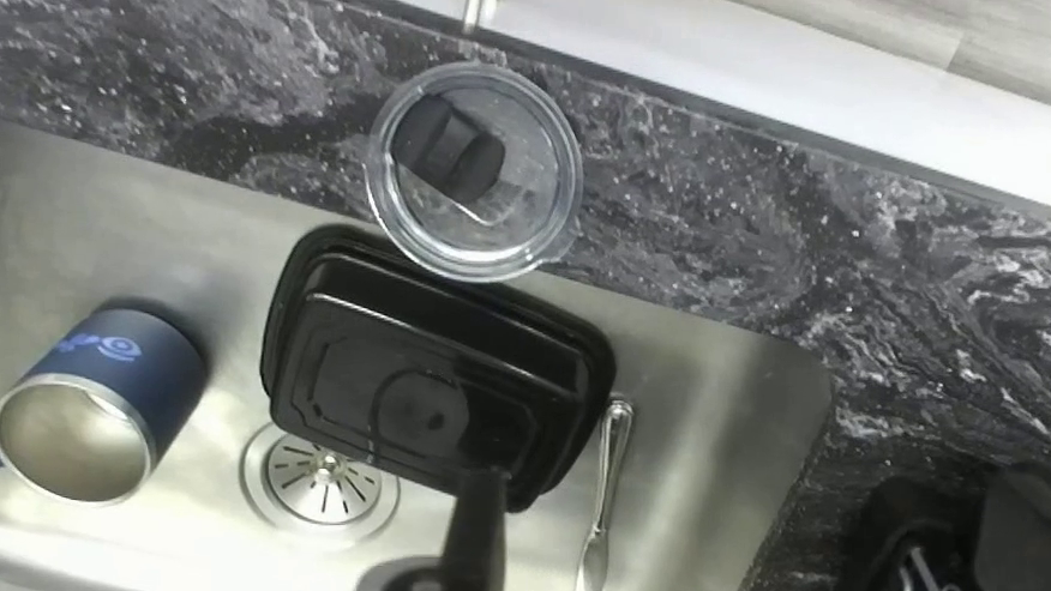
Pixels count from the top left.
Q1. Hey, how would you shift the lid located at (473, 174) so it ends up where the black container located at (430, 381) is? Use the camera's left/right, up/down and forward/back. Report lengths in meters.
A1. left: 0.049 metres, down: 0.086 metres, forward: 0.176 metres

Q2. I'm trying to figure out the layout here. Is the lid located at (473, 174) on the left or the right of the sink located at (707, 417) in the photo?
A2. left

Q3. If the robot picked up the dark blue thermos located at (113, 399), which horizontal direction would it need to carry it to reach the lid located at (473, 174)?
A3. right

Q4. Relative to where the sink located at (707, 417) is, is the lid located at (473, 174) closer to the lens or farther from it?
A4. closer

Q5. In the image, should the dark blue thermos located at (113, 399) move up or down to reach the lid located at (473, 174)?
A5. up

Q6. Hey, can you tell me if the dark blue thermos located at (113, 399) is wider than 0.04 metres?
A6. yes

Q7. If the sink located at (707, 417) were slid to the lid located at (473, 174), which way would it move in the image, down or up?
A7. up

